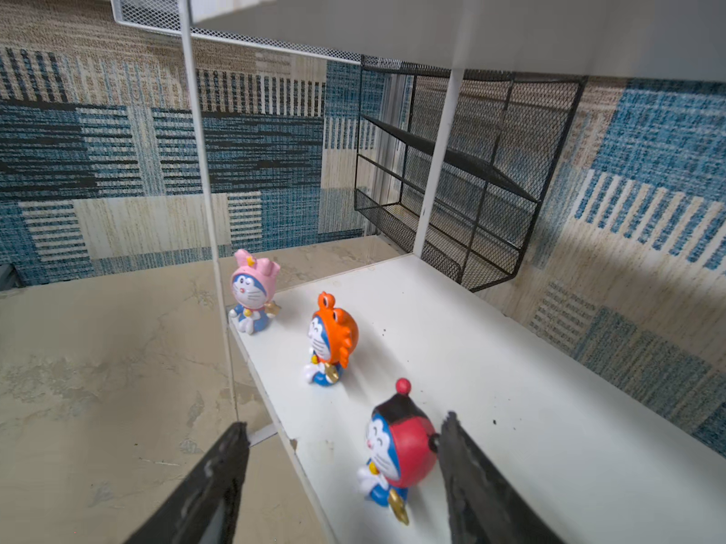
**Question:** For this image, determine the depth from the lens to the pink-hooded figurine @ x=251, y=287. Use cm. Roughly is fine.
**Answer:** Approximately 19 cm.

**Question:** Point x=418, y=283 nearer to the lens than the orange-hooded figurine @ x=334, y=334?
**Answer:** No.

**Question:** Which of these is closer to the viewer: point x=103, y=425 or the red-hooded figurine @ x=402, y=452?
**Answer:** The red-hooded figurine @ x=402, y=452.

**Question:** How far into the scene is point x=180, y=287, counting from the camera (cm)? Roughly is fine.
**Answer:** Approximately 51 cm.

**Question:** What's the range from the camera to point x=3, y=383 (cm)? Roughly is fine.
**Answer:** Approximately 32 cm.

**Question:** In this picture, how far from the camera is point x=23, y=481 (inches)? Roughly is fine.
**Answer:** Approximately 10 in.

